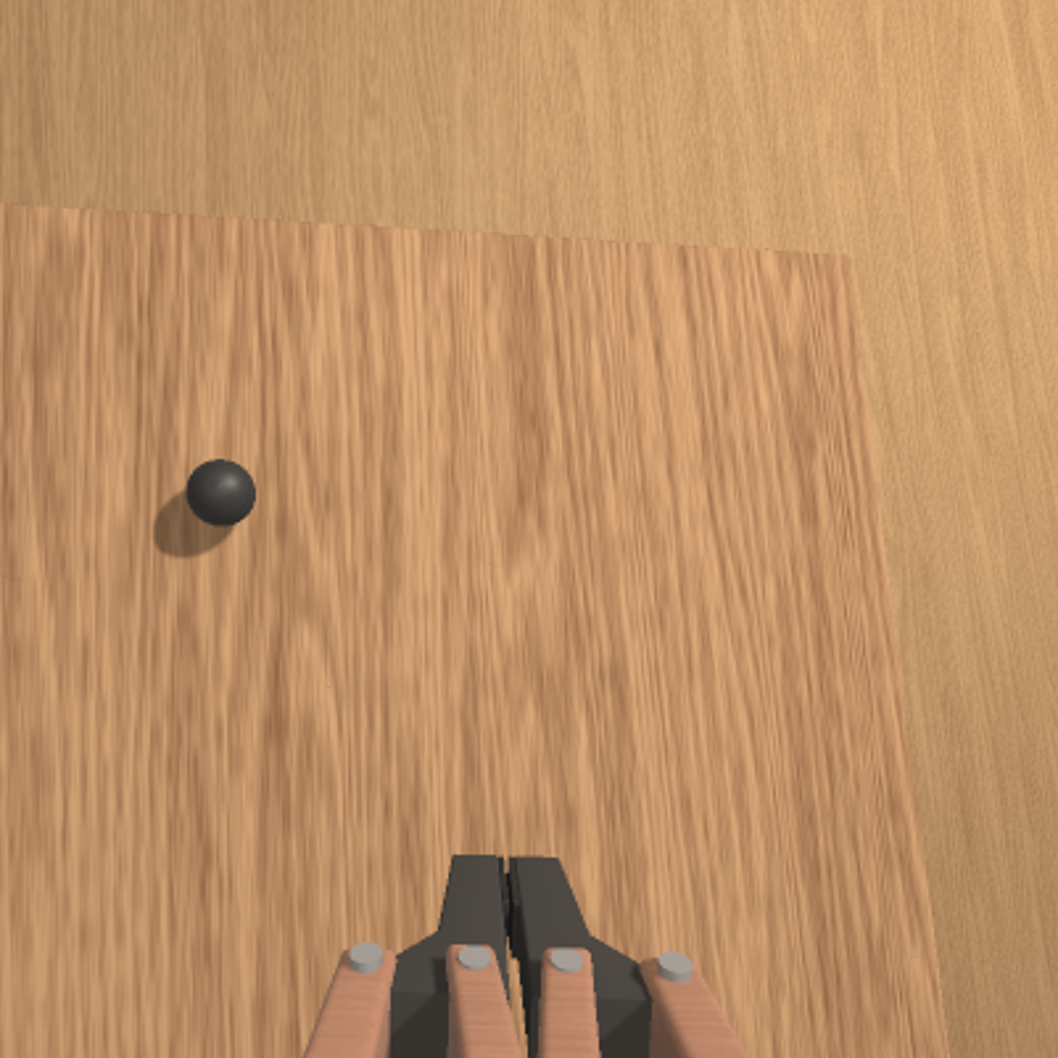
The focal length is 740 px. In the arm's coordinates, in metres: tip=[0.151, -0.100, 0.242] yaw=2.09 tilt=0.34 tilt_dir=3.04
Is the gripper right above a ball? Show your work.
Ball: at (220, 492)
Where the gripper would land: (364, 728)
Error right in the picture ≈ -0.090 m
Error up in the picture ≈ 0.134 m
Picture right, in the arm's axes = (cos(yaw), sin(yaw)) = (cos(2.09), sin(2.09)) = (-0.496, 0.868)
Picture up, in the arm's axes = (-sin(yaw), cos(yaw)) = (-0.868, -0.496)
Move = error right * picture right + error up * picture up = -0.090 * (-0.496, 0.868) + 0.134 * (-0.868, -0.496) = (-0.072, -0.145) m
Target = tip + move = (0.151, -0.100) + (-0.072, -0.145) = (0.079, -0.245) m
Distance to move = sqrt((-0.072)^2 + (-0.145)^2) = 0.162 m
Lined up (within 0.02 m)? 0.162 >= 0.02, so no
